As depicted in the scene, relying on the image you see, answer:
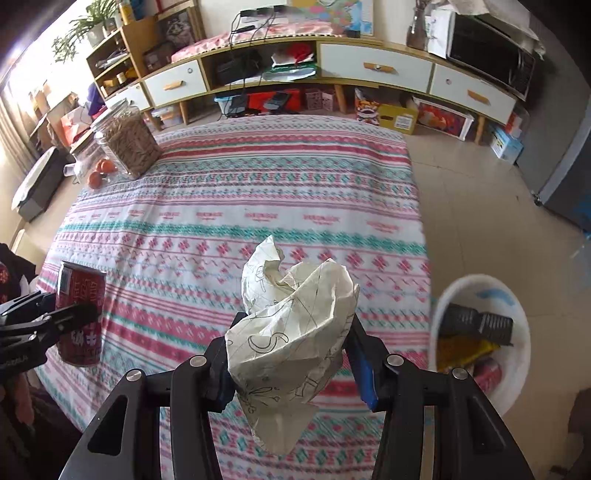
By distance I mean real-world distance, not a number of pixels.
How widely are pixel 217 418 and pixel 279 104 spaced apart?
1.056 meters

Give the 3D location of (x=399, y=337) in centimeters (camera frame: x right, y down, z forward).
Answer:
(9.7, 7.3, 19.1)

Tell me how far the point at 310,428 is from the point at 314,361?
0.127 metres

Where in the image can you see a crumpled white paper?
[295,325]

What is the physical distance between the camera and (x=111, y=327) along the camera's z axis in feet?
0.683

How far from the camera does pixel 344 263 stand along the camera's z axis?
0.736 feet

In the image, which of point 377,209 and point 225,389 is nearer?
point 225,389

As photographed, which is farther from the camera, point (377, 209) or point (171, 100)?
point (171, 100)

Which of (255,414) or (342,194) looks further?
(342,194)

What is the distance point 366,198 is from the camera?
0.861 feet

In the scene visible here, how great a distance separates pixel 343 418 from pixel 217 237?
0.230 m

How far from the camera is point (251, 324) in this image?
0.286 feet

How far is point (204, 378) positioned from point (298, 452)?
0.149 m

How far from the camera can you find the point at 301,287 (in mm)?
93

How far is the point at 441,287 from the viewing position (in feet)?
1.714

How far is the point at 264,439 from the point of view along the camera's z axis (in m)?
0.079

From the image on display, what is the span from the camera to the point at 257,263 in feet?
0.394

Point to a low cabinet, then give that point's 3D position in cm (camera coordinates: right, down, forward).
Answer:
(369, 70), at (30.0, -78.5, 66.1)

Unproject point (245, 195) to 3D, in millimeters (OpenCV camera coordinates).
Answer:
(-67, -83, 281)

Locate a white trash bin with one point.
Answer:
(517,369)
